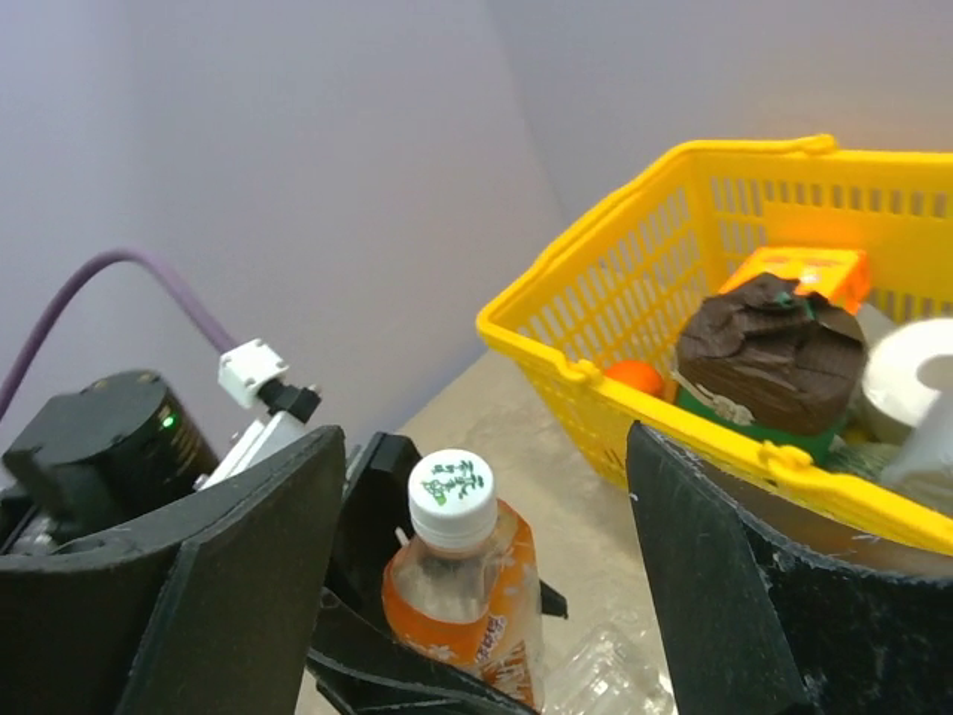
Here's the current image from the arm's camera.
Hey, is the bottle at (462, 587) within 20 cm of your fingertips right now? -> yes
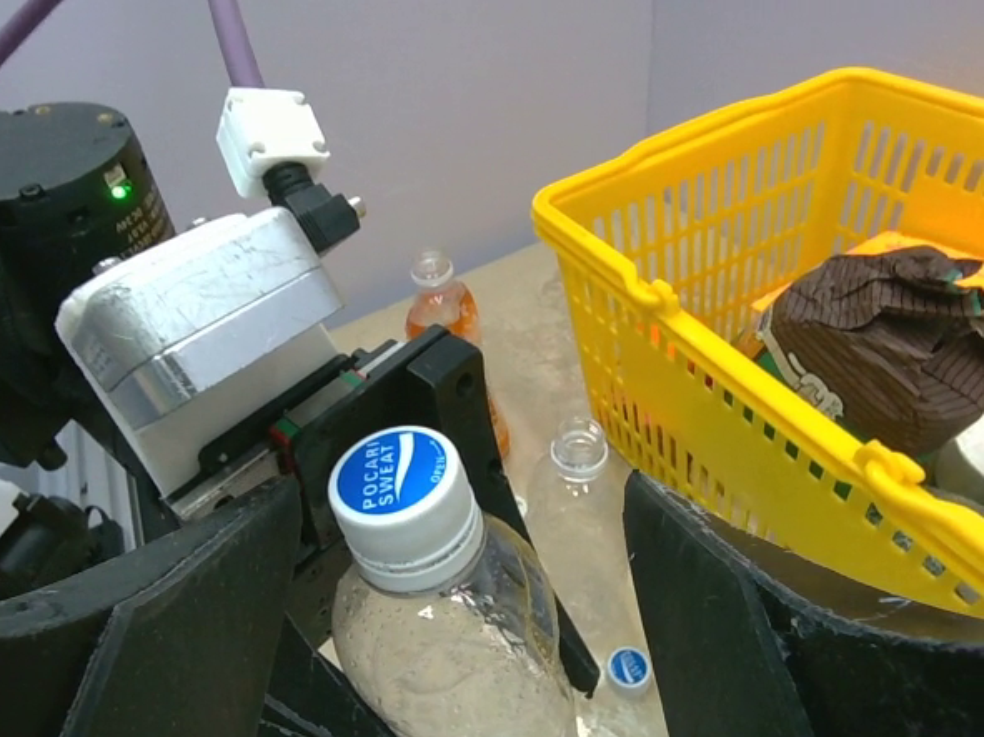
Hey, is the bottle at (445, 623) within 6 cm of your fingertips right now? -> yes
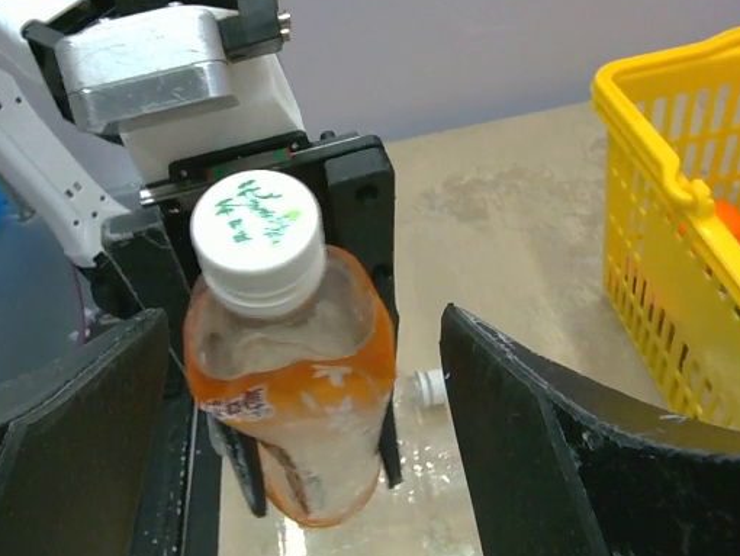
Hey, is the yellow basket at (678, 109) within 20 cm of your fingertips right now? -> no
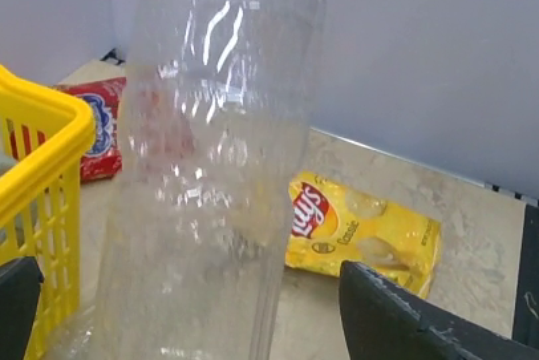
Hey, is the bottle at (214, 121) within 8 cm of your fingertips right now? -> yes
